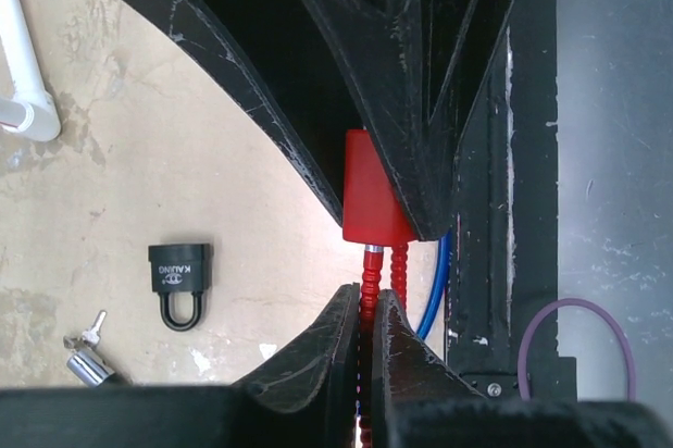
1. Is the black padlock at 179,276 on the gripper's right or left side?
Left.
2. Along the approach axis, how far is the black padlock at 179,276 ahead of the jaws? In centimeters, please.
18.4 centimetres.
